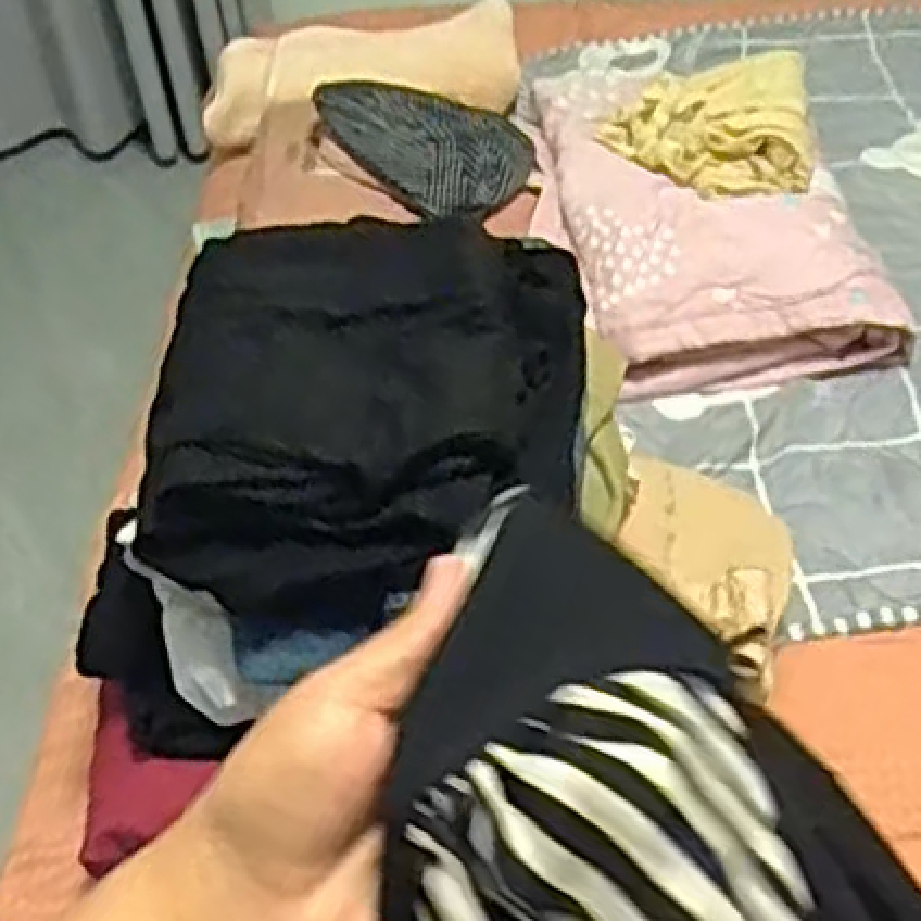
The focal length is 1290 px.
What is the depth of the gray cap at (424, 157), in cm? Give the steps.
Opposite edges: (313, 101), (536, 168)
Physical size: about 23.6 cm
Size in the image = sqrt((536 - 313)^2 + (168 - 101)^2) = 233 px
Depth = focal length * physical size / size in the image = 1290 * 23.6 / 233 = 130.7 cm
